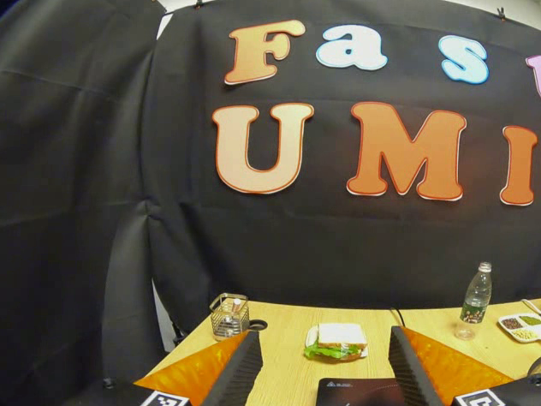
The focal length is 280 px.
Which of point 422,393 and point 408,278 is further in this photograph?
point 408,278

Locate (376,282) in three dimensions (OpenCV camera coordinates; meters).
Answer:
(0.323, 0.281, 0.772)

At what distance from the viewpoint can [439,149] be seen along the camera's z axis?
0.68 meters

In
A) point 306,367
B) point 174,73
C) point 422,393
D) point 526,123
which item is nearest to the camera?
point 422,393

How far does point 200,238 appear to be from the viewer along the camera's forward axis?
3.011ft

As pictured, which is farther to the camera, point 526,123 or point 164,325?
point 164,325

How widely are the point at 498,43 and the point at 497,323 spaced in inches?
43.88

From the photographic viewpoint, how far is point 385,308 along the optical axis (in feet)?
2.54

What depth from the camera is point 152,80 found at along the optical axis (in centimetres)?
90.8

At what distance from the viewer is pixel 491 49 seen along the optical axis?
1.904ft

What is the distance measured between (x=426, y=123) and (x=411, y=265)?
496 millimetres

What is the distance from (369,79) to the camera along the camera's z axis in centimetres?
72.0

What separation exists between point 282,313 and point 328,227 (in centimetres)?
32.3

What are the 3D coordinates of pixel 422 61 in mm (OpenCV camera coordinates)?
(454, -532, 668)

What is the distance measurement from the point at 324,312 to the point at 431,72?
0.92 m

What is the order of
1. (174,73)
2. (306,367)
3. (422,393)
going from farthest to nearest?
(174,73) > (306,367) > (422,393)

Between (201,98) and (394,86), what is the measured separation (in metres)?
0.63

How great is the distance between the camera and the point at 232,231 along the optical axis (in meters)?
0.87

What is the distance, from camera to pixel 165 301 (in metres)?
0.95

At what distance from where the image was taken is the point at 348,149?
754mm

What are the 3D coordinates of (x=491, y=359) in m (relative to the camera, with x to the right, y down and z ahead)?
(0.479, 0.406, 0.365)

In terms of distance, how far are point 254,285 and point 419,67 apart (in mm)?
972

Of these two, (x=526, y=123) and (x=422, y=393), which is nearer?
(x=422, y=393)
